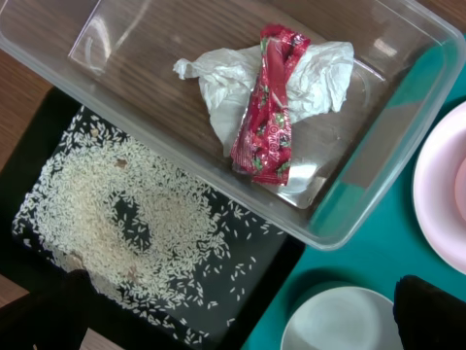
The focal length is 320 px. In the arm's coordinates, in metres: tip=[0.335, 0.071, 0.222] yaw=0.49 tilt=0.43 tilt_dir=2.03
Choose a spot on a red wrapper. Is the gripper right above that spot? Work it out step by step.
Red wrapper: pixel (268, 107)
Going straight down, the gripper lands at: (241, 203)
Offset right in the picture: about 0.021 m
Offset up in the picture: about 0.086 m
Picture right, in the arm's axes = (cos(yaw), sin(yaw)) = (cos(0.49), sin(0.49)) = (0.882, 0.471)
Picture up, in the arm's axes = (-sin(yaw), cos(yaw)) = (-0.471, 0.882)
Move = offset right * picture right + offset up * picture up = 0.021 * (0.882, 0.471) + 0.086 * (-0.471, 0.882) = (-0.022, 0.086) m
Goal = tip + move = (0.335, 0.071) + (-0.022, 0.086) = (0.313, 0.157) m
Distance to move = sqrt((-0.022)^2 + 0.086^2) = 0.089 m
Lined up (within 0.02 m)? 0.089 >= 0.02, so no
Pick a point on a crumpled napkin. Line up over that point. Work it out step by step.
Crumpled napkin: pixel (323, 83)
Going straight down, the gripper lands at: (241, 203)
Offset right in the picture: about 0.070 m
Offset up in the picture: about 0.110 m
Picture right, in the arm's axes = (cos(yaw), sin(yaw)) = (cos(0.49), sin(0.49)) = (0.882, 0.471)
Picture up, in the arm's axes = (-sin(yaw), cos(yaw)) = (-0.471, 0.882)
Move = offset right * picture right + offset up * picture up = 0.070 * (0.882, 0.471) + 0.110 * (-0.471, 0.882) = (0.010, 0.130) m
Goal = tip + move = (0.335, 0.071) + (0.010, 0.130) = (0.345, 0.201) m
Distance to move = sqrt(0.010^2 + 0.130^2) = 0.130 m
Lined up to begin with (within 0.02 m)? 0.130 >= 0.02, so no
